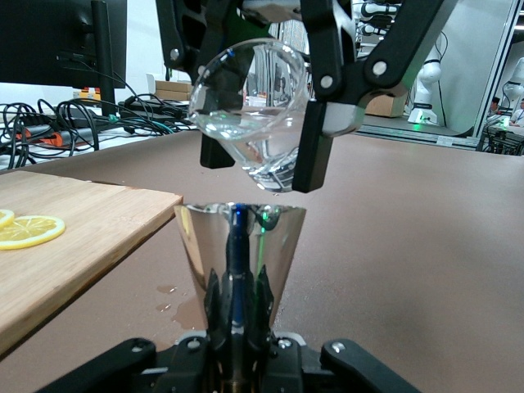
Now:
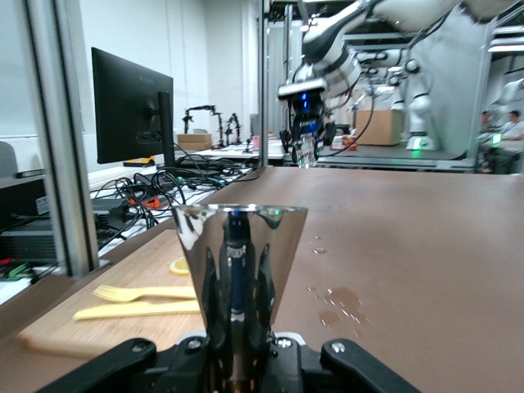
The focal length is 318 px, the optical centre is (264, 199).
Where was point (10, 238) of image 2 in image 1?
out of view
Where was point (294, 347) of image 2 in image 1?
on the gripper
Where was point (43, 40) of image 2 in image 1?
out of view
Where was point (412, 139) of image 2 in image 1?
[414, 111]
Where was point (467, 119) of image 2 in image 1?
[478, 93]
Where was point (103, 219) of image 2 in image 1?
out of view
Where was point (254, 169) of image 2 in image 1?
hidden
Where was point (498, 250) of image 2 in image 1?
[502, 248]
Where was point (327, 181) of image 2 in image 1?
hidden
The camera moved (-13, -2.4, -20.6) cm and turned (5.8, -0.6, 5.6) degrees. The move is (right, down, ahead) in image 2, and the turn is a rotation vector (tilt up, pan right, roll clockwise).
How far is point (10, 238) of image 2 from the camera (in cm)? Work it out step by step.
Same point in image 1: out of view, so can't triangulate
Estimated depth ≈ 50.3 cm
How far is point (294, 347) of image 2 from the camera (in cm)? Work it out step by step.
Same point in image 1: it moves with the camera, so can't triangulate
Estimated depth ≈ 11.5 cm
